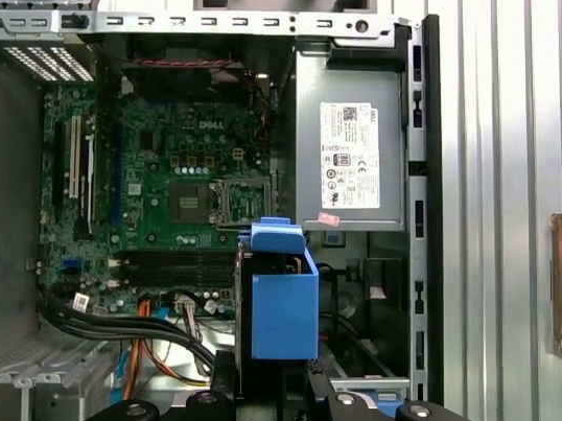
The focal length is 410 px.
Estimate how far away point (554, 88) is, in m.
0.467
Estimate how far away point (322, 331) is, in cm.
41.2
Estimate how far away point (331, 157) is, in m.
0.301
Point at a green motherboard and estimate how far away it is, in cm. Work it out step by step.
Location: (153, 186)
Edge pixels: (42, 195), (271, 205)
Apparent size = √((271 − 42)² + (205 − 195)²) = 229 px
Actual size ≈ 24.3 cm
Distance = focal length × actual size / apparent size = 410 × 24.3 / 229 = 43.5 cm
